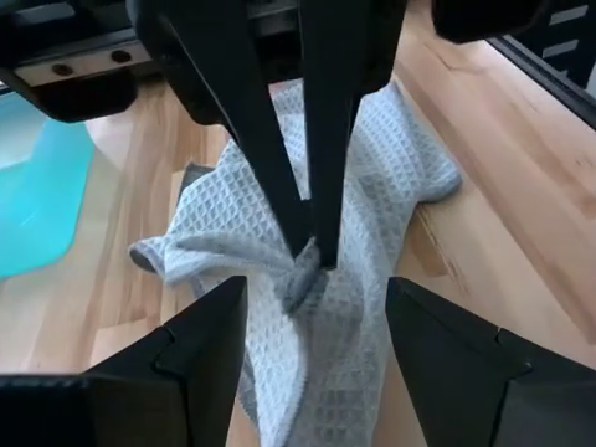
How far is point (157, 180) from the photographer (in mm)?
354

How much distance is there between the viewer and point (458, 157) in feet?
0.973

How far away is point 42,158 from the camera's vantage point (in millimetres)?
302

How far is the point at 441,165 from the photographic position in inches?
11.10

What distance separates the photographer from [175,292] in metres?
0.264

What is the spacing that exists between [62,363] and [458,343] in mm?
255

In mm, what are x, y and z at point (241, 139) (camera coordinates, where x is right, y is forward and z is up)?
(-16, 116, 24)

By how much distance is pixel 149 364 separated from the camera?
0.058 metres

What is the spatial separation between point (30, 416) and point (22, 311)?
1.004 ft

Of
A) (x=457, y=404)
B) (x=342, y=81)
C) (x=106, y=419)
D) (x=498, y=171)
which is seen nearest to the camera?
(x=106, y=419)

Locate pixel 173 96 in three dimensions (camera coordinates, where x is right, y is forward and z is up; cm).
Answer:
(-14.3, 45.5, 14.5)

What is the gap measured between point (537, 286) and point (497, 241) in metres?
0.034

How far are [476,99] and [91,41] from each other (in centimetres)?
30.6

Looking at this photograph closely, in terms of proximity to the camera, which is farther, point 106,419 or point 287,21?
point 287,21

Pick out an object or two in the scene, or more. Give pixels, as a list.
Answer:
- grey towel (303, 271)

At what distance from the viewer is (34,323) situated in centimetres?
27.0

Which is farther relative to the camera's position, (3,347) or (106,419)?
(3,347)

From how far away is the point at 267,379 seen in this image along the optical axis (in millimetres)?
182
